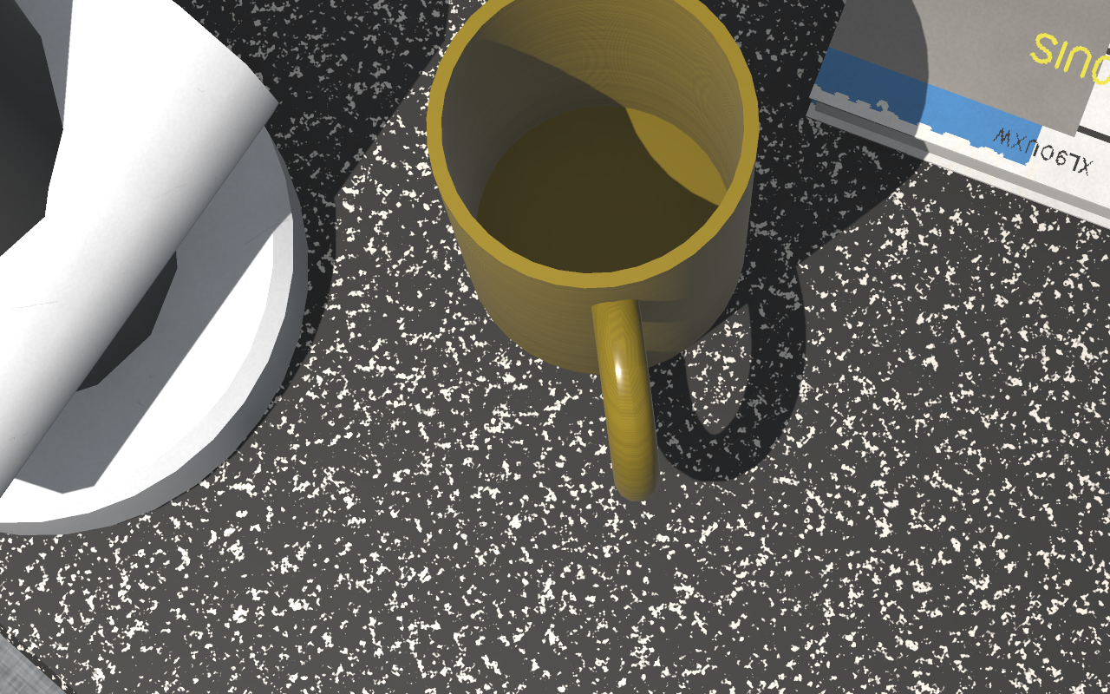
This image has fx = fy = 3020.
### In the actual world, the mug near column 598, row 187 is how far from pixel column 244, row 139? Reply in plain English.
Close to 0.125 m.

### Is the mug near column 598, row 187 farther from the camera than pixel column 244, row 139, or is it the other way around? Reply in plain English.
The mug near column 598, row 187 is further.

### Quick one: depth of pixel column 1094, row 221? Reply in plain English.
It's roughly 0.702 m from the lens.

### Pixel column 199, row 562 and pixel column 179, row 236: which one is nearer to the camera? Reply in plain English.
Should be pixel column 179, row 236.

